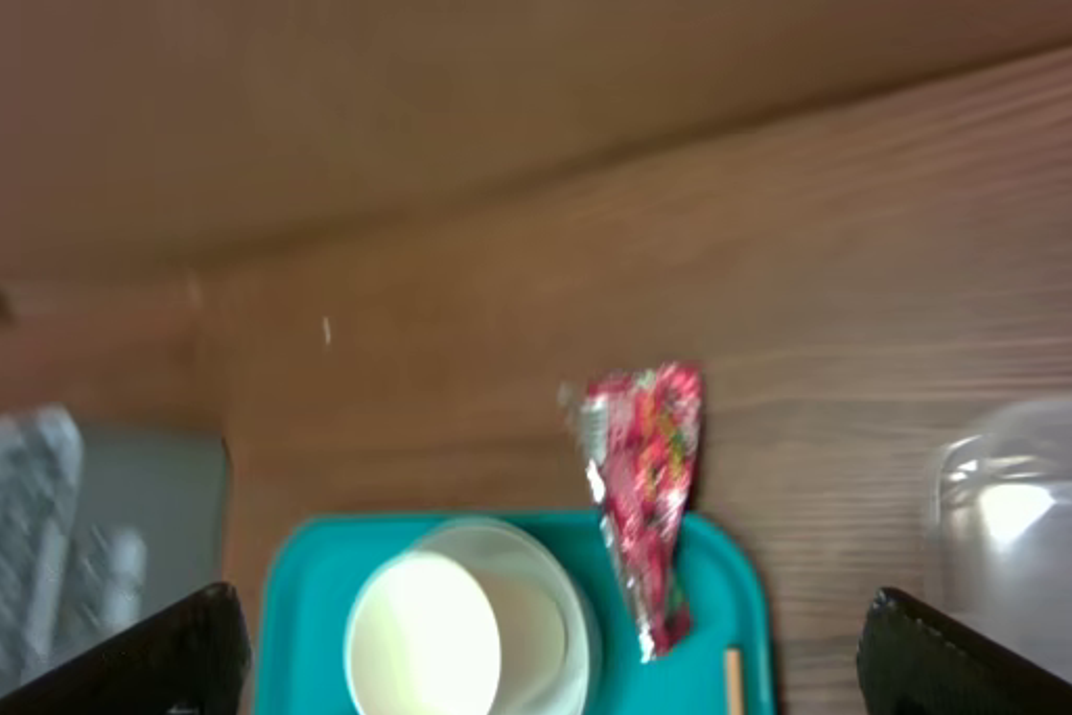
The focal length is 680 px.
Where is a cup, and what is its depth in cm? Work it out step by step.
Position in the image: (456, 630)
Edges: (354, 702), (529, 584)
Apparent size = sqrt((529 - 354)**2 + (702 - 584)**2) = 211 px
Physical size ~ 8.6 cm
Distance from the camera = focal length * physical size / apparent size = 680 * 8.6 / 211 = 27.7 cm
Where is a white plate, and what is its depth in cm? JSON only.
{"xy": [479, 542], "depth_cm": 31.5}
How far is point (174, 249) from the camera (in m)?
0.550
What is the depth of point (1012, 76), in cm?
31.1
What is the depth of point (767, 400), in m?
0.326
